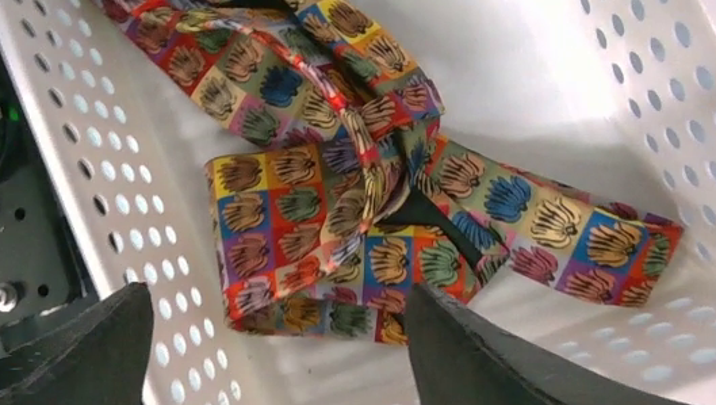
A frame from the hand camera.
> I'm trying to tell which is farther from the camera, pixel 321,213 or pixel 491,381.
Pixel 321,213
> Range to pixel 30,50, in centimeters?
20.2 centimeters
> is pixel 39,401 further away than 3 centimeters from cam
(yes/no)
Yes
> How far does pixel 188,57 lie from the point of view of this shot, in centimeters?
26.1 centimeters
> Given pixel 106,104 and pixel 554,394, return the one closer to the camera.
Pixel 554,394
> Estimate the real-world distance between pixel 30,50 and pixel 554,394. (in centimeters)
20.7 centimeters
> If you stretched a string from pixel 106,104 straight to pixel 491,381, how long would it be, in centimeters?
21.5 centimeters
